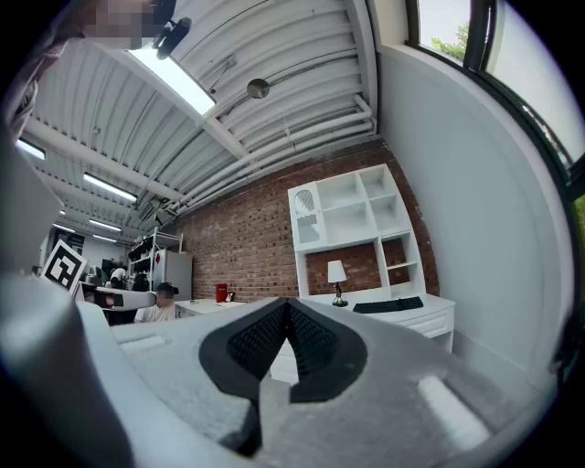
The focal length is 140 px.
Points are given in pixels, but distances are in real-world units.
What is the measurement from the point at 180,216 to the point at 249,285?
109.51 inches

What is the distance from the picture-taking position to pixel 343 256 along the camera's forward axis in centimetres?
132.8

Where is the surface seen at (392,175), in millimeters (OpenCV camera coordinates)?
(1178, -629, 1287)

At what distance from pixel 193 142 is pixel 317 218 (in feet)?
6.872

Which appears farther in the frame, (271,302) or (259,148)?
(259,148)

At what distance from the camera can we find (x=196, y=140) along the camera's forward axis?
5.137ft

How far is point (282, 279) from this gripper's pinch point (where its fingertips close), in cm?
150.8

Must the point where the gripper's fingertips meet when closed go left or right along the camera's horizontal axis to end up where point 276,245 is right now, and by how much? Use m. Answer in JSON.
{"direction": "left", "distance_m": 0.145}

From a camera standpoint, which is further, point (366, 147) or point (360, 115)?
point (366, 147)

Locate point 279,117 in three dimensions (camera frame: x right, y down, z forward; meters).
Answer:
(-0.123, -1.453, 1.462)

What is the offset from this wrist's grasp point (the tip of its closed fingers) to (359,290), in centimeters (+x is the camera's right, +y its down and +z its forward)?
(68.8, 51.6, 107.5)

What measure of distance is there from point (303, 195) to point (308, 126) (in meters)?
1.154

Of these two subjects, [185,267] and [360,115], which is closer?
[360,115]

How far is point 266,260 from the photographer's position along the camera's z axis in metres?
1.671

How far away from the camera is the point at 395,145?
1.214 meters

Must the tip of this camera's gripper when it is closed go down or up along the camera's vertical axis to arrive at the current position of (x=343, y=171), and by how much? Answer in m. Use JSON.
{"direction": "up", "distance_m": 0.787}

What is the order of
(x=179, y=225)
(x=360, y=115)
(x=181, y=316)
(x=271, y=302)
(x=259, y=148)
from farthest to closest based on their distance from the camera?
(x=179, y=225)
(x=259, y=148)
(x=181, y=316)
(x=360, y=115)
(x=271, y=302)

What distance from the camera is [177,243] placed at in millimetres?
2576

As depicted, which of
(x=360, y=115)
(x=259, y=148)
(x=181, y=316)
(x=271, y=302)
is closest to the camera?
(x=271, y=302)

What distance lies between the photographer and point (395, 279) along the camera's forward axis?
1048mm

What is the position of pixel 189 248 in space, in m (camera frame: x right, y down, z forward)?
(-2.012, 0.345, 2.434)

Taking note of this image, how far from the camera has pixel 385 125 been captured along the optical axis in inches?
48.59

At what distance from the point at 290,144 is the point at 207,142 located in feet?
4.061

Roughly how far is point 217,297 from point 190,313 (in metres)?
0.408

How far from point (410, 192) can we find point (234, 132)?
7.677 feet

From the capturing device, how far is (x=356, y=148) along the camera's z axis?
1549 millimetres

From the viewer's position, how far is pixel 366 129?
1268 mm
